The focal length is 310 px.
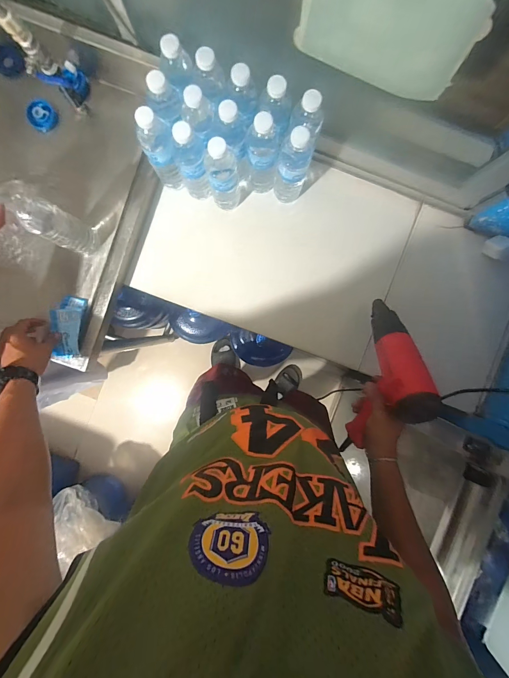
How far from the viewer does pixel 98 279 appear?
0.70m

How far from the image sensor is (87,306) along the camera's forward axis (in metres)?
0.69

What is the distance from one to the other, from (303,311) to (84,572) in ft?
2.21

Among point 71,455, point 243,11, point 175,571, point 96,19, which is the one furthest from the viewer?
point 71,455

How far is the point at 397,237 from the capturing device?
0.76 metres

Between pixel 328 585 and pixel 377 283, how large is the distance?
26.21 inches

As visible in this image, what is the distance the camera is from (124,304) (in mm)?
1212

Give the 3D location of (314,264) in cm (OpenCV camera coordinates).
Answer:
(15.1, -18.9, 78.6)

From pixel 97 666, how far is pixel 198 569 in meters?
0.07

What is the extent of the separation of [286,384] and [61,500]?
1.08m

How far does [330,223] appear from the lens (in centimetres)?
76.7

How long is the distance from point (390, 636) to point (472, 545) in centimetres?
55.4

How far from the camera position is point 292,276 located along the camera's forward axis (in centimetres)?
78.7

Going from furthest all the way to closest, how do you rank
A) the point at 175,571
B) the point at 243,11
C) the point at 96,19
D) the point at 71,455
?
the point at 71,455
the point at 96,19
the point at 243,11
the point at 175,571

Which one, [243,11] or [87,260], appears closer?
[243,11]

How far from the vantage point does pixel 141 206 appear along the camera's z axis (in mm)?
695

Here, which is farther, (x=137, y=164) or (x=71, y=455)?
(x=71, y=455)

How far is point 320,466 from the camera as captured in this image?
0.38m

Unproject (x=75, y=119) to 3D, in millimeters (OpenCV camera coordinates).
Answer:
(-397, -485, 690)

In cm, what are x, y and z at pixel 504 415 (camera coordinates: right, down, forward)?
(57.5, 17.7, 71.8)

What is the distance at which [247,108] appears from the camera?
57.8 centimetres

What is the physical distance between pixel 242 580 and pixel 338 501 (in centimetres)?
14.4

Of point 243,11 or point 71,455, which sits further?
point 71,455
